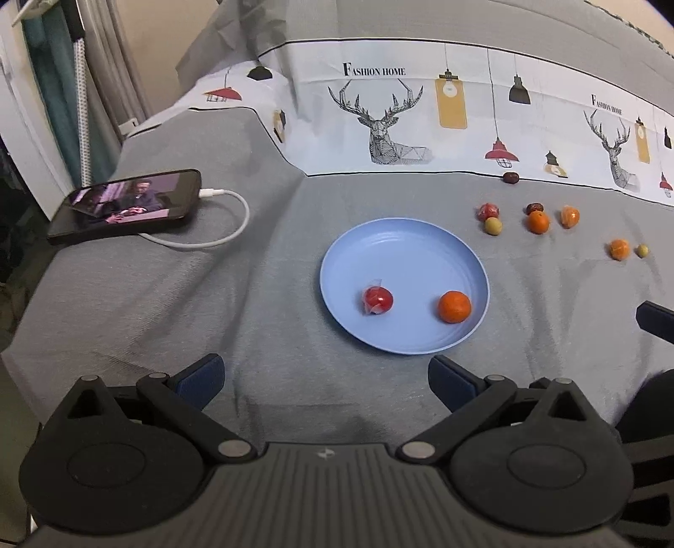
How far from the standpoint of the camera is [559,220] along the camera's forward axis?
1.397 feet

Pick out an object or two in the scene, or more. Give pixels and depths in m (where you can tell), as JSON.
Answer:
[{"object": "phone", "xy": [127, 205], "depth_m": 0.234}, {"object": "white charging cable", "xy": [222, 240]}, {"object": "orange", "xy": [454, 307], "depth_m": 0.317}, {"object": "light blue plate", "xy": [405, 245], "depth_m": 0.401}, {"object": "wrapped red fruit", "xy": [378, 299], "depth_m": 0.331}, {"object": "deer-print sheet", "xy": [421, 122], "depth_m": 0.546}]

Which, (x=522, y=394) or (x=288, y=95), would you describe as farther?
(x=288, y=95)

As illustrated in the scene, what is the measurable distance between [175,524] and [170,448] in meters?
0.02

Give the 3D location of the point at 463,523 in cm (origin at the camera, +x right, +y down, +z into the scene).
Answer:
(2.3, 4.1, 3.7)

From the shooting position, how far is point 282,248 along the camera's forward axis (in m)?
0.41

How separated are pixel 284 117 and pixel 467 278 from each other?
40.9cm

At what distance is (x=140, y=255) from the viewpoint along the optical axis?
0.715 feet

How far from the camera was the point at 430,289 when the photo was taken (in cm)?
35.9

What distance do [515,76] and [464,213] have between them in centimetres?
38.5

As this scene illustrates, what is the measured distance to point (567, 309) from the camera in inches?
12.44

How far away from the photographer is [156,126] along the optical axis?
36.9cm

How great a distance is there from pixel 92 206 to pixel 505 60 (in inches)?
29.95

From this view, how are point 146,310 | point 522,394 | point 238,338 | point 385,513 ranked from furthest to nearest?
1. point 238,338
2. point 146,310
3. point 522,394
4. point 385,513

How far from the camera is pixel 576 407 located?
2.59 inches

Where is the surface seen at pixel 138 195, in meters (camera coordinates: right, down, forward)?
(-0.175, -0.079, 0.243)

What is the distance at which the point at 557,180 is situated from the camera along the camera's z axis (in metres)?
0.49

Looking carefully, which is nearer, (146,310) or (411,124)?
(146,310)
